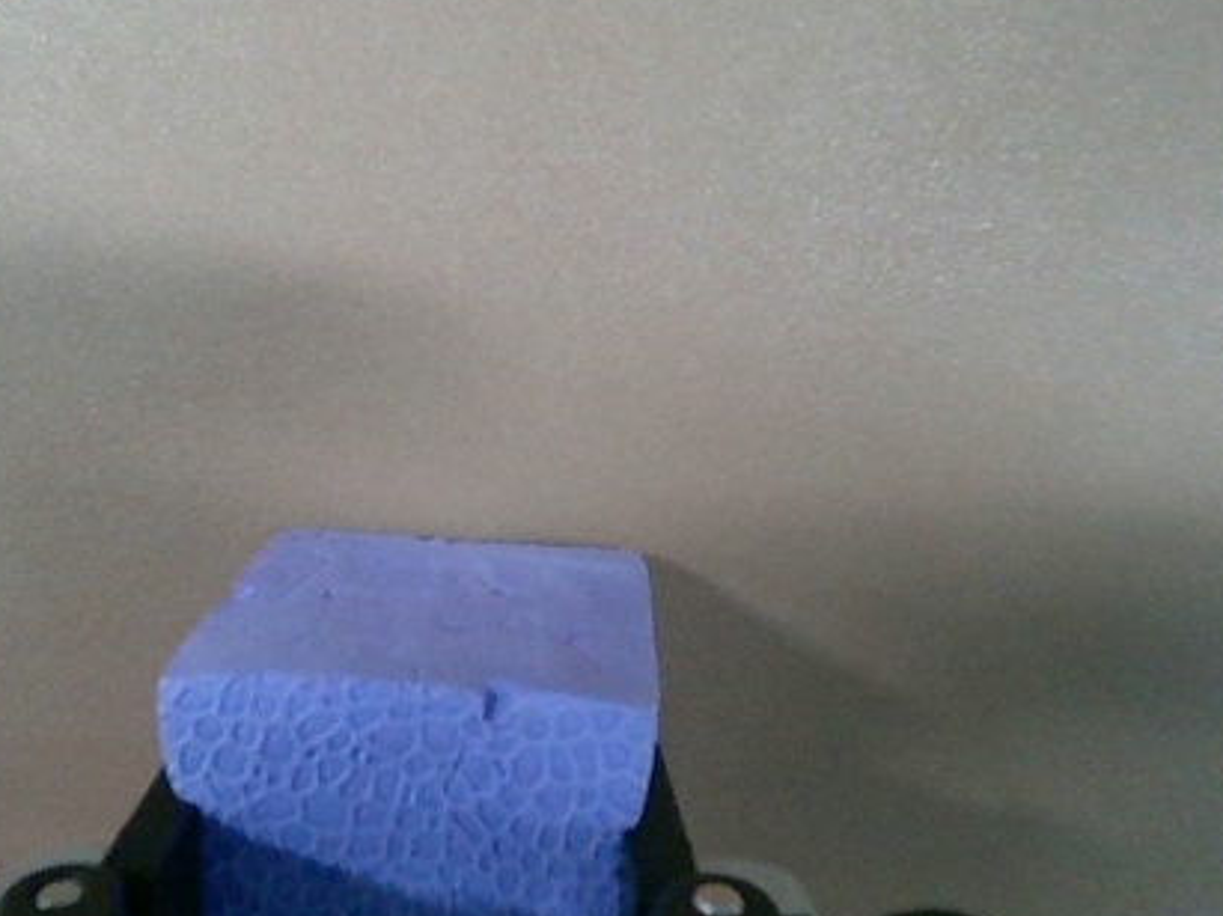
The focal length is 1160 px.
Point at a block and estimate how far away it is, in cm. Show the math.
Position in the image: (412, 724)
Endpoints: (206, 814), (638, 814)
Span in the image = 638 - 206 = 432 px
Physical span ~ 5.0 cm
Depth = focal length * physical span / span in the image = 1160 * 5.0 / 432 = 13.4 cm
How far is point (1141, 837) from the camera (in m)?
0.191
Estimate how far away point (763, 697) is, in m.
0.190
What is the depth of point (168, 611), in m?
0.191
